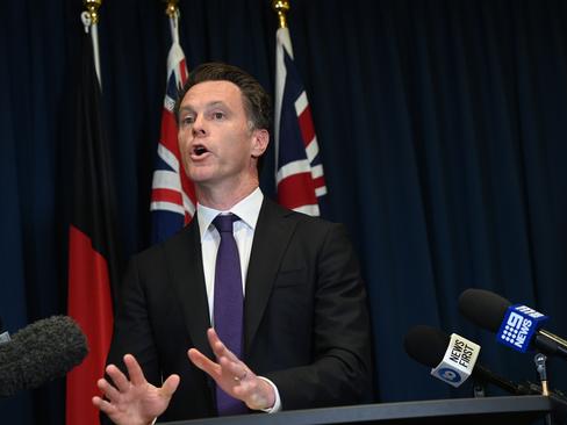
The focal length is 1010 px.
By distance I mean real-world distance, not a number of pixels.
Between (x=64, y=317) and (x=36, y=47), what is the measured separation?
7.79 ft

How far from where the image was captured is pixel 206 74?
11.2 feet

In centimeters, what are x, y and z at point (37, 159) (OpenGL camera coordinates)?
(-113, 24, -459)

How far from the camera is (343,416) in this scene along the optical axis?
1840mm

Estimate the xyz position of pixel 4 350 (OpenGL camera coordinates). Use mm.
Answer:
(-683, -337, -2445)

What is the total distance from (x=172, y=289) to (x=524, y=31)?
3.22m

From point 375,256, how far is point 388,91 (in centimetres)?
89

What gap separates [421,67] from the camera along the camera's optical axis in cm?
532

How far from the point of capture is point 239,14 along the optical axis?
5.09 m

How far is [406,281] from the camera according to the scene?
5018mm

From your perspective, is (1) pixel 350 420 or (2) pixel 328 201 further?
(2) pixel 328 201

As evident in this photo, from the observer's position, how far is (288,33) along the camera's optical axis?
16.7ft

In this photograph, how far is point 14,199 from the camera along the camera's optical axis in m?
4.39

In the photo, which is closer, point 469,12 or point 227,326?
point 227,326

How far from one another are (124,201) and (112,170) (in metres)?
0.24

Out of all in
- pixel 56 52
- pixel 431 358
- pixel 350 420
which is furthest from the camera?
pixel 56 52

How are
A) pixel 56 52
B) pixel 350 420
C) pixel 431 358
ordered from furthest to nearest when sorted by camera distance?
1. pixel 56 52
2. pixel 431 358
3. pixel 350 420

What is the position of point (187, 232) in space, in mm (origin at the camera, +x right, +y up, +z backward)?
(-307, -65, -3229)

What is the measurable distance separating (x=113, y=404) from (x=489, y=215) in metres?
3.43

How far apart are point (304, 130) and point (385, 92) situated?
594 mm

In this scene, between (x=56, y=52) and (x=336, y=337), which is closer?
(x=336, y=337)

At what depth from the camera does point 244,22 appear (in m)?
5.10

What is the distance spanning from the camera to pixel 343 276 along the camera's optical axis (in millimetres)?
3013
